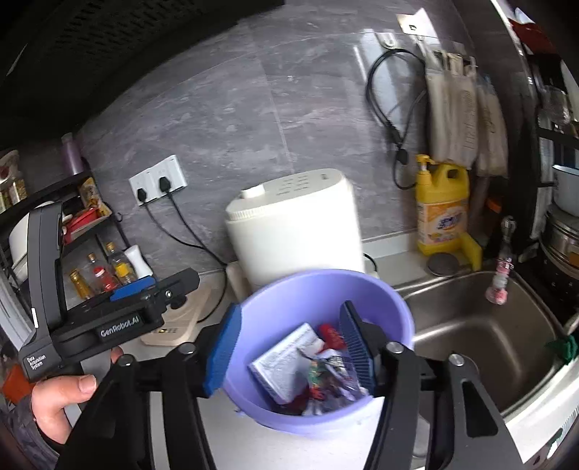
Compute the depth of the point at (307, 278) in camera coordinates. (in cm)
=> 27.9cm
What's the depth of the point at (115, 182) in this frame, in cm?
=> 48.8cm
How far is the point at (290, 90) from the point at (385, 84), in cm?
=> 21.2cm
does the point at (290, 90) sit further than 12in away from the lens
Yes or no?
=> yes
